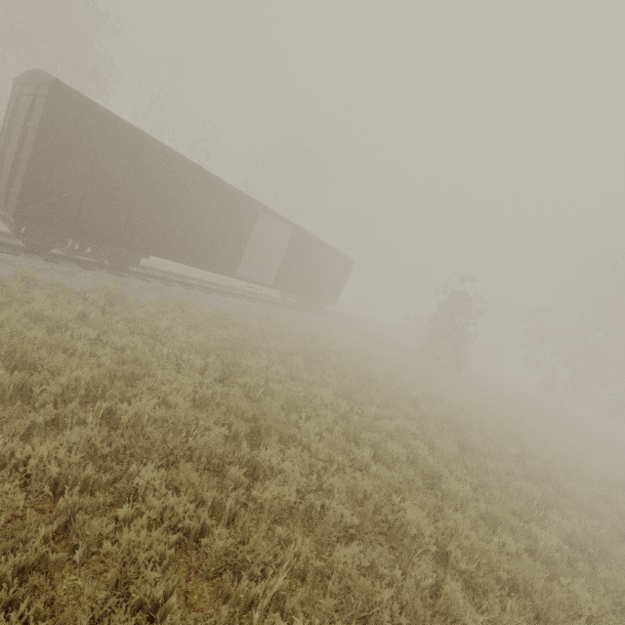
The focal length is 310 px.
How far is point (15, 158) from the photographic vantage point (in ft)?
27.8

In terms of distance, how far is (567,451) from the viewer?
1353cm

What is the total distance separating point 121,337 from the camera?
306 inches

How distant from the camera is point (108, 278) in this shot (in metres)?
10.8

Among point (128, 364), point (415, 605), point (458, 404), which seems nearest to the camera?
point (415, 605)

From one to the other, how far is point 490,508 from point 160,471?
6629 millimetres

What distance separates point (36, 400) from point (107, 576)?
11.2 feet

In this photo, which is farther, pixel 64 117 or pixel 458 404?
pixel 458 404

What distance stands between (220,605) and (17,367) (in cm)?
505

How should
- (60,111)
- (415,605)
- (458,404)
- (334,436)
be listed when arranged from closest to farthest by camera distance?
(415,605)
(334,436)
(60,111)
(458,404)

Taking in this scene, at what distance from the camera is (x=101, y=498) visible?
3619mm

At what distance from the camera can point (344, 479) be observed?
534 centimetres

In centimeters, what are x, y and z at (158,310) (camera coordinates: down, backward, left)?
(-8, -1046, 515)

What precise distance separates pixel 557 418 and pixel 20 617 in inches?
1108

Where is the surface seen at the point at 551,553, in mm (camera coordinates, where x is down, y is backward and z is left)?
(4748, -6164, -4710)

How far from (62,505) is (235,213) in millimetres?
11999

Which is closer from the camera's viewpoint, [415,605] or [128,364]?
[415,605]

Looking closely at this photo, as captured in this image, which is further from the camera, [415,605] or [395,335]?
[395,335]

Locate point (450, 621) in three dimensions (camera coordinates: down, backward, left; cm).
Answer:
(378, -382, -169)

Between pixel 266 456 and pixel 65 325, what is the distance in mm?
5708

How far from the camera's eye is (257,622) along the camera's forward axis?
3.21 metres

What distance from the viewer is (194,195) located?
11.8 metres
